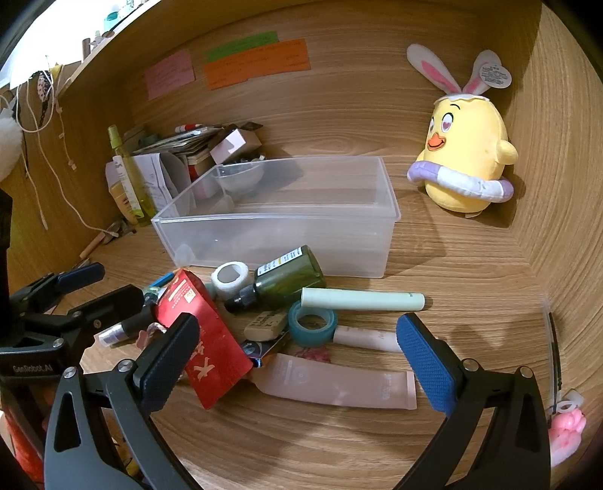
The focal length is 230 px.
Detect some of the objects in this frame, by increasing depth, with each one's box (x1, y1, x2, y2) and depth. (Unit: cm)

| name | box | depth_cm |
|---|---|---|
| red packet | [156, 270, 253, 409] | 14.2 |
| pink squeeze tube | [250, 354, 417, 409] | 14.4 |
| teal tape roll | [288, 301, 338, 348] | 16.8 |
| beige eraser | [244, 311, 288, 342] | 17.1 |
| light green tube | [301, 288, 425, 311] | 17.7 |
| green bottle | [224, 245, 326, 313] | 18.8 |
| yellow plush toy | [407, 44, 517, 217] | 21.0 |
| white tape roll | [211, 262, 253, 300] | 22.9 |
| orange sticky note | [204, 39, 311, 90] | 30.1 |
| clear plastic bin | [152, 156, 401, 277] | 33.1 |
| orange sticky note | [144, 49, 195, 100] | 34.2 |
| yellow liquid bottle | [108, 125, 156, 226] | 34.3 |
| small white box | [210, 129, 262, 164] | 36.2 |

